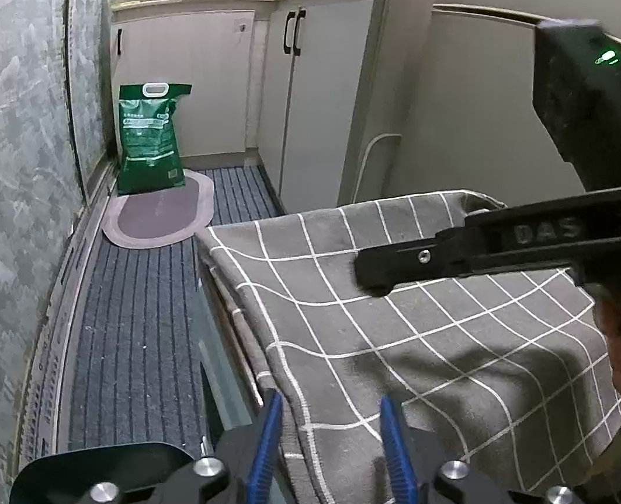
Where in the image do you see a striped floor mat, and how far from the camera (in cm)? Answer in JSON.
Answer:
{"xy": [131, 320], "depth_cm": 74.8}

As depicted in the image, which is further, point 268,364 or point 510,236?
point 268,364

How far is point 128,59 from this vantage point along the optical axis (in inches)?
41.74

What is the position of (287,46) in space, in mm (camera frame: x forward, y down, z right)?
(892, -584, -70)

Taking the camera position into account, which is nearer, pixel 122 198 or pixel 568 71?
pixel 568 71

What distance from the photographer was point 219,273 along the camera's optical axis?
0.644 ft

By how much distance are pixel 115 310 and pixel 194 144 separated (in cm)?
82.7

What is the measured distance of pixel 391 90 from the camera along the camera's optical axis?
544mm

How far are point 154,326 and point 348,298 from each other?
0.655m

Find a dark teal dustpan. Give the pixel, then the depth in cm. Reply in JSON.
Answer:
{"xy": [61, 478], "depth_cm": 24.5}

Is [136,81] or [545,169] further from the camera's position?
[136,81]

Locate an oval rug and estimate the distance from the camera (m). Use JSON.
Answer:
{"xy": [160, 212], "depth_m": 1.135}

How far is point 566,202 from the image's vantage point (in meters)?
0.083

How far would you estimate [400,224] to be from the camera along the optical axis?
27.8cm

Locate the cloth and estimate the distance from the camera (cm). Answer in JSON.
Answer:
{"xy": [429, 332], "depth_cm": 20.4}

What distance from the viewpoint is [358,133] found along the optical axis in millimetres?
595

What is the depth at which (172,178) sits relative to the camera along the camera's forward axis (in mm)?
1274

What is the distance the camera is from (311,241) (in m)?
0.248

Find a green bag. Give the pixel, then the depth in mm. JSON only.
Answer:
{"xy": [149, 139], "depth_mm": 1172}

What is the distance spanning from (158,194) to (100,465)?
111.9 centimetres

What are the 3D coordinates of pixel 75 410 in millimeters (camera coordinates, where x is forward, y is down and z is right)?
(541, 287, -470)

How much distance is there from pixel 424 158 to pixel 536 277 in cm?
30.6
